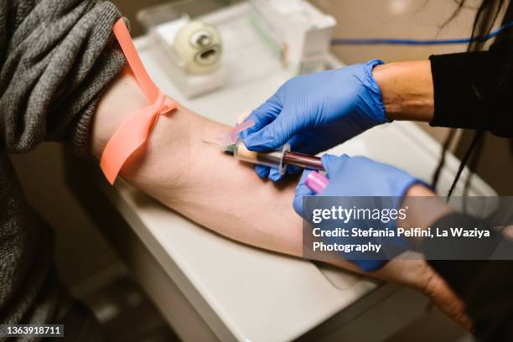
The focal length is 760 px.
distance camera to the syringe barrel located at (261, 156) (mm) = 740
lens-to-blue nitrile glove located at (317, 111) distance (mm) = 763
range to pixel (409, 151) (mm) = 874
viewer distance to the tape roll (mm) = 868
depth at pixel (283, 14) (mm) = 914
